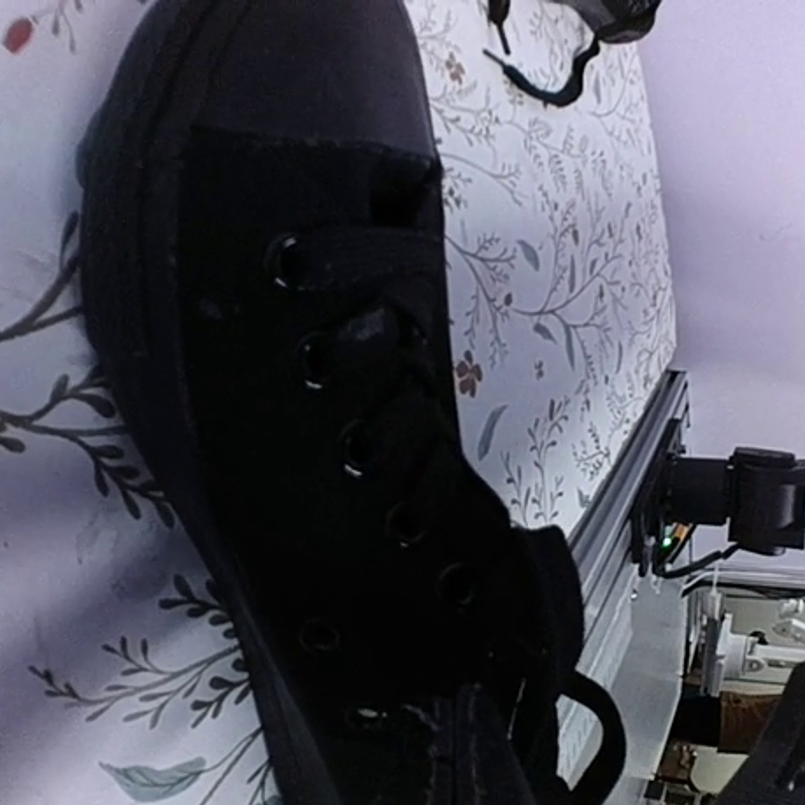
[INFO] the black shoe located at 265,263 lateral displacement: left 28 mm
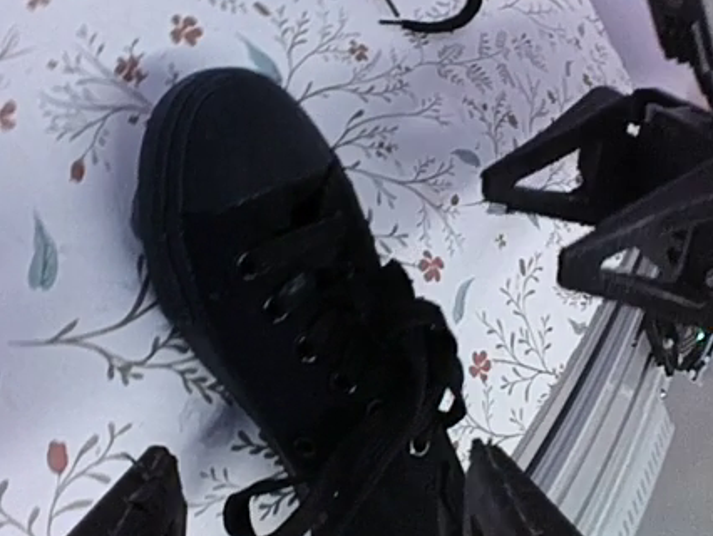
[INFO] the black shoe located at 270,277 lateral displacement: left 17 mm
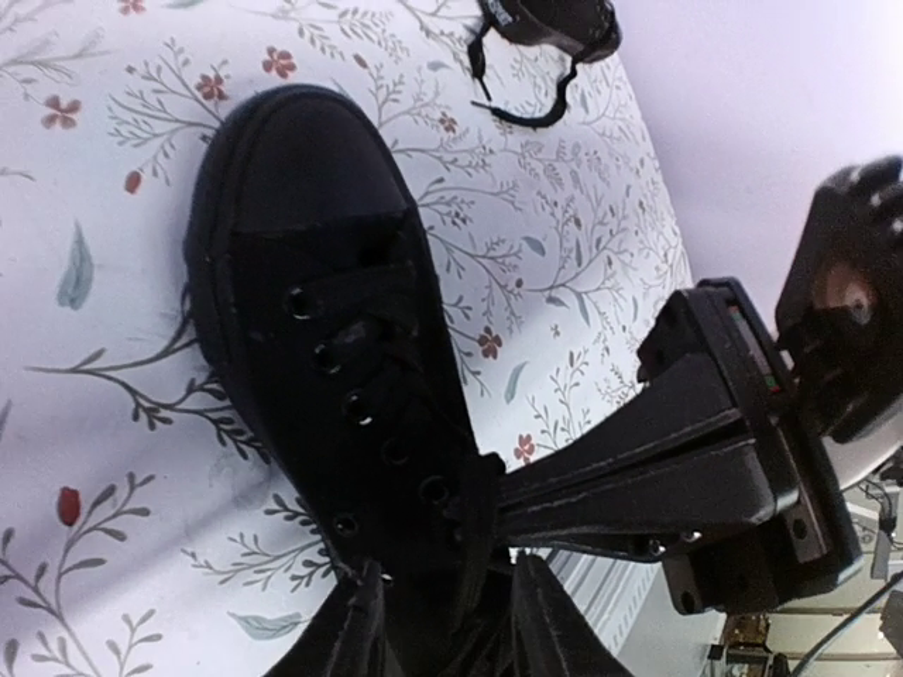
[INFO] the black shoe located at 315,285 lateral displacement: left 35 mm
